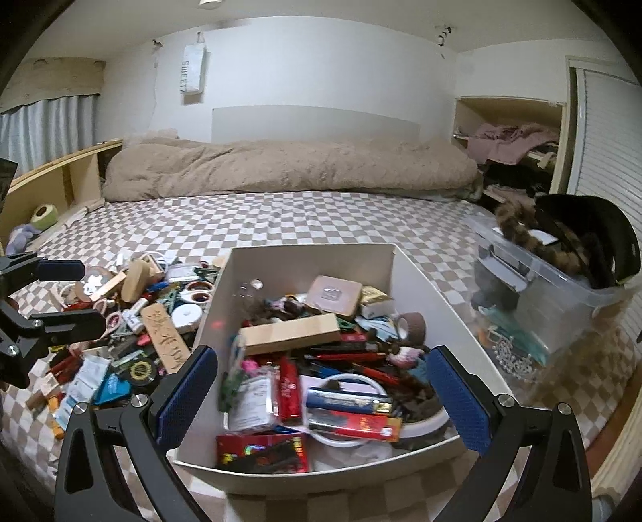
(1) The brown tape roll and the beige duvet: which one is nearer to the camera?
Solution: brown tape roll
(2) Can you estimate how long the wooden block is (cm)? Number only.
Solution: 11.6
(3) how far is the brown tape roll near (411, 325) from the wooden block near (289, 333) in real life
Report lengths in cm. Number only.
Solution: 15.5
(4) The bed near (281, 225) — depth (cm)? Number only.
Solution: 70.6
